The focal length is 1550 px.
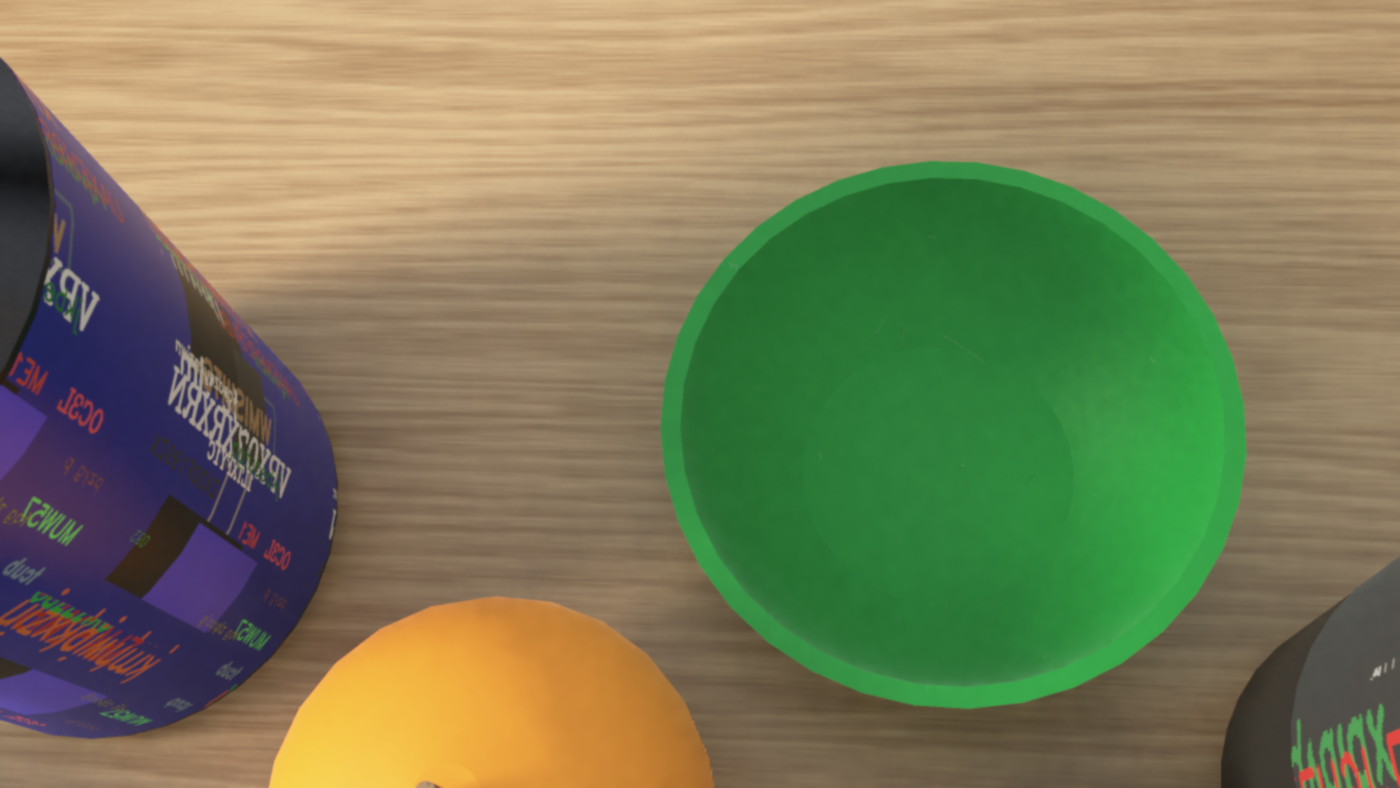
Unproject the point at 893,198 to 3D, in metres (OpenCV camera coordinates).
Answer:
(0.031, -0.031, 0.246)

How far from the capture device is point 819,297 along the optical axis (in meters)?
0.26

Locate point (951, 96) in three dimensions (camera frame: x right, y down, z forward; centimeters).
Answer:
(4.6, -5.4, 28.2)

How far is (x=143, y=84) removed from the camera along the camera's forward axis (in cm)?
29.8

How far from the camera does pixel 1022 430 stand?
0.836 feet

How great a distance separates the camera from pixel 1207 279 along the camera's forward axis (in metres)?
0.27

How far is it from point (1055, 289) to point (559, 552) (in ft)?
0.30

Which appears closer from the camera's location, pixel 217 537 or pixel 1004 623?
pixel 217 537

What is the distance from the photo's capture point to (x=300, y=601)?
0.25 metres

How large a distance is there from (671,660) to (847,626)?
1.21 inches

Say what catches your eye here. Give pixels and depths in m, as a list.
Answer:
- bowl (953, 434): 0.256 m

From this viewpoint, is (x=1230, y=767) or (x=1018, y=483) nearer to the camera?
(x=1230, y=767)

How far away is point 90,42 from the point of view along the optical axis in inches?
11.91

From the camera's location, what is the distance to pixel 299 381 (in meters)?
0.27

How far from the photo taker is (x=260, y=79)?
0.30 m

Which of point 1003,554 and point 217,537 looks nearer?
point 217,537

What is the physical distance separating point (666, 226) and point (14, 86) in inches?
5.01

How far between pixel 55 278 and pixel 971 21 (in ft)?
0.59
